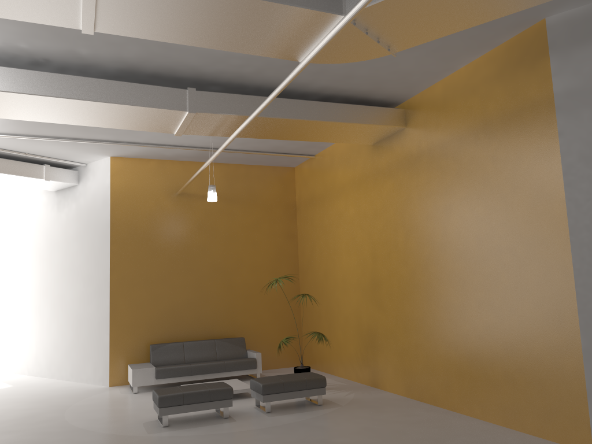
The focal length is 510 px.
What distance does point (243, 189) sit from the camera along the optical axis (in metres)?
11.4

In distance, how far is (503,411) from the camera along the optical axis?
603 centimetres

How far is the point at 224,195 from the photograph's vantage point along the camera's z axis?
440 inches

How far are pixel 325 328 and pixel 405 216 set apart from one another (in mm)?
3497

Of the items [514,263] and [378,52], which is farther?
[514,263]

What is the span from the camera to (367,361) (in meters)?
8.83

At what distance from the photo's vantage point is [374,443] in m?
5.60

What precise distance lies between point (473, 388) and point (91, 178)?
27.2 feet

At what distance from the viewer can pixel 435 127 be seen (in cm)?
724

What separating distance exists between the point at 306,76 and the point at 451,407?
4828mm

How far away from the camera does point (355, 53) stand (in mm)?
5331

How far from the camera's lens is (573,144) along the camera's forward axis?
5.28m

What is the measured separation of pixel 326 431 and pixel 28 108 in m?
5.34

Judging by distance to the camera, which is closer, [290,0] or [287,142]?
[290,0]

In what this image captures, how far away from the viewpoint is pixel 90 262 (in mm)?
10472

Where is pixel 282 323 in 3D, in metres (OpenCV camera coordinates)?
(-0.29, 2.23, 11.29)

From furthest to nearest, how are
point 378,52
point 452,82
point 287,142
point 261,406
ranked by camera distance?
point 287,142, point 261,406, point 452,82, point 378,52

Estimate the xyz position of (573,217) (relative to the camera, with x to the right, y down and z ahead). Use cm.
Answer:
(284, -5, 523)

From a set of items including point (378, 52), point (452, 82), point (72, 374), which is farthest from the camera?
point (72, 374)

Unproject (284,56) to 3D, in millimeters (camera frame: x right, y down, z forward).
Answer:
(-117, -1720, 5342)

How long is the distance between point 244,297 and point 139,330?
2.26m

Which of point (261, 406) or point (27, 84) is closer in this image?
point (27, 84)

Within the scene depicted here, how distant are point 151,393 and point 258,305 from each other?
119 inches
